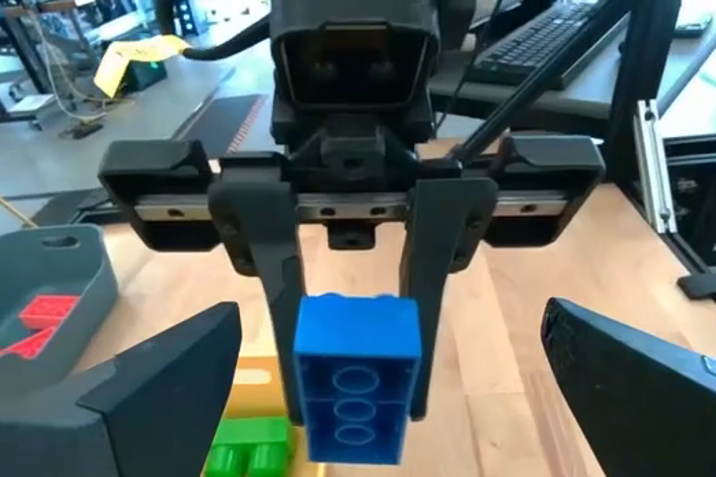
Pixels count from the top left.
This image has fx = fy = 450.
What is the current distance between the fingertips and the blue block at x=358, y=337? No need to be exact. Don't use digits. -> One centimetre
